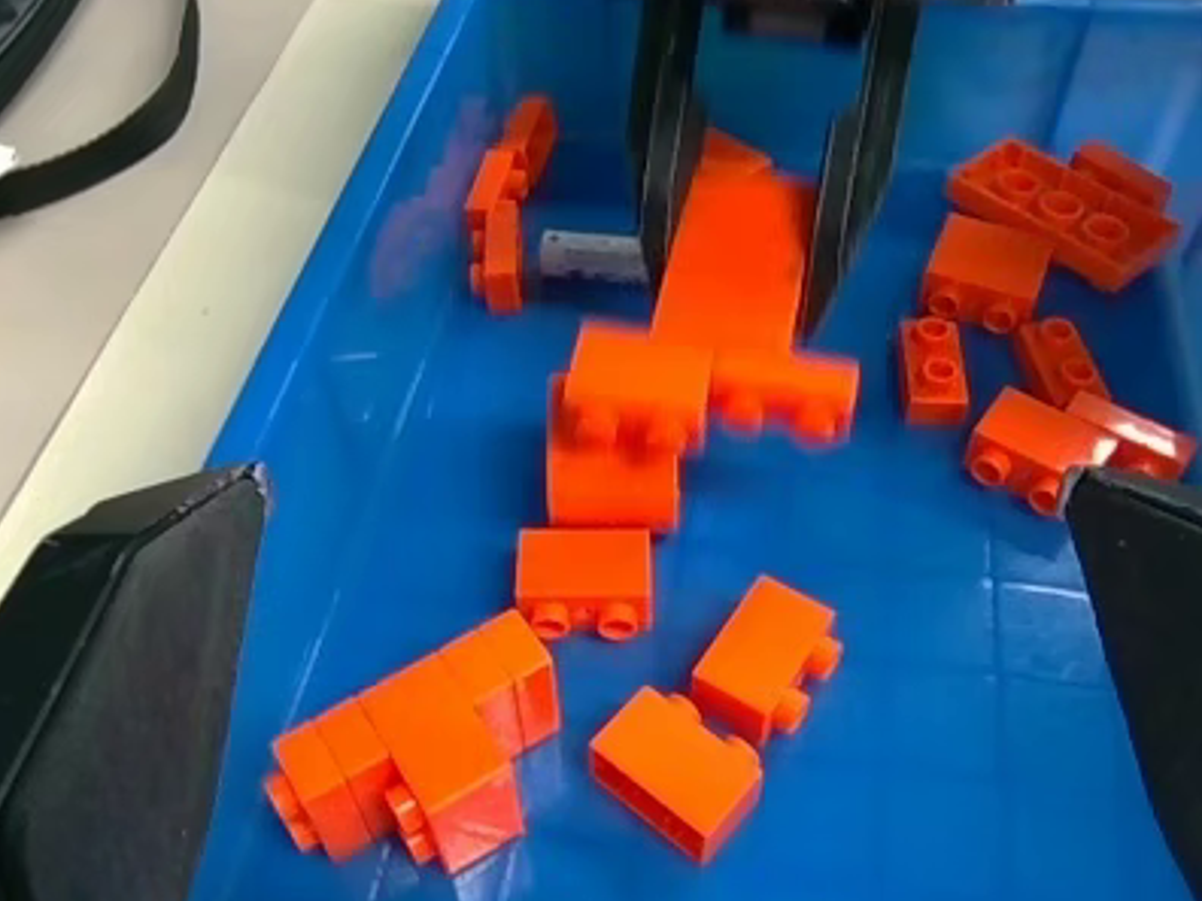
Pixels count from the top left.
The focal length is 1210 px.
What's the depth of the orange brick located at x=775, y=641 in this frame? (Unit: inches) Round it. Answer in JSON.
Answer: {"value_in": 10}
